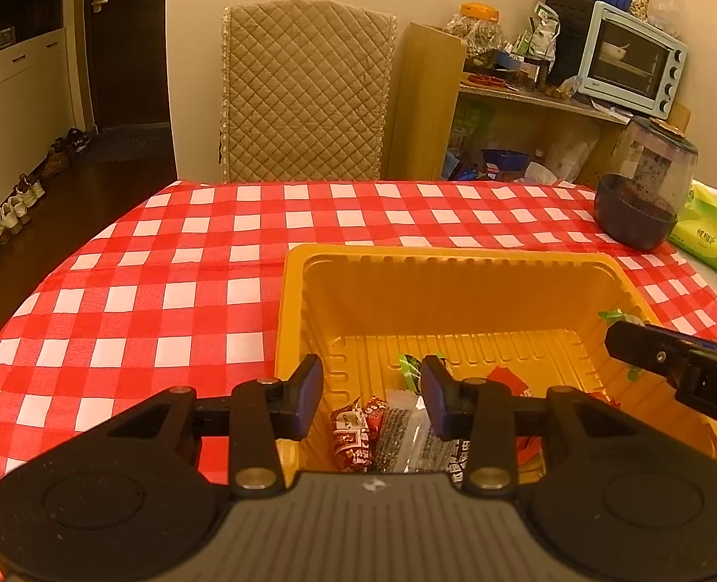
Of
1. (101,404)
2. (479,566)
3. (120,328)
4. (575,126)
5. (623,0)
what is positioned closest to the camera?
(479,566)

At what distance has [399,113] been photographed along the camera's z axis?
1.15m

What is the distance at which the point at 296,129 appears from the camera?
3.139ft

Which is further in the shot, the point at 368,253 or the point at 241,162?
the point at 241,162

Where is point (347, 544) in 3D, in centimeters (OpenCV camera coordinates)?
(-0.2, 3.6, 4.8)

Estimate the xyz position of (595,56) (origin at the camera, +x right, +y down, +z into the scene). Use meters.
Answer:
(0.671, -0.657, 0.841)

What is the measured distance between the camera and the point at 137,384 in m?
0.24

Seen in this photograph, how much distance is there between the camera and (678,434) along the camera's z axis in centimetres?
19.7

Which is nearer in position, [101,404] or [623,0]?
[101,404]

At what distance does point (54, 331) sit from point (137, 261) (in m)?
0.11

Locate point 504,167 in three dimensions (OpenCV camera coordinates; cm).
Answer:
(44.0, -37.0, 111.0)

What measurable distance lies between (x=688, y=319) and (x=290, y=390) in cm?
46.1

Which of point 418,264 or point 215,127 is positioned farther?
point 215,127

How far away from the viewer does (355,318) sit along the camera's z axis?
29.7cm

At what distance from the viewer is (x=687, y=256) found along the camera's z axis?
1.500ft

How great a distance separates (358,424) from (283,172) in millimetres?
911

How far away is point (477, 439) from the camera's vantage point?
0.241ft

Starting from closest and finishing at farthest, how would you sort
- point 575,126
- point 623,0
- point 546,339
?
point 546,339
point 623,0
point 575,126

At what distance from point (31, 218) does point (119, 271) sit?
2043mm

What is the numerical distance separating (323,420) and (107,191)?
7.197 ft

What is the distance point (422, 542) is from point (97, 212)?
7.065ft

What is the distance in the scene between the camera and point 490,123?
4.093ft

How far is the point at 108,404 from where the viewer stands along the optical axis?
0.749ft
